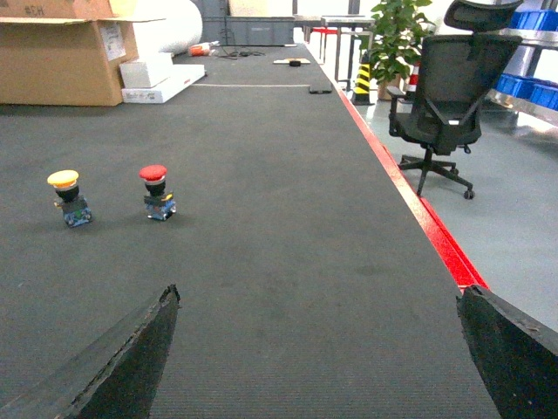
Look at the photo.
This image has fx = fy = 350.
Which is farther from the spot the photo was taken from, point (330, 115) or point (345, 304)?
point (330, 115)
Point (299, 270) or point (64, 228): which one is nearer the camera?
Point (299, 270) is closest.
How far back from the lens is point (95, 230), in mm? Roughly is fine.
About 513 mm from the camera.
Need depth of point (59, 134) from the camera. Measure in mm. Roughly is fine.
Roughly 894 mm from the viewpoint.
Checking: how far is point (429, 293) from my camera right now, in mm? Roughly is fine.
Its depth is about 412 mm.
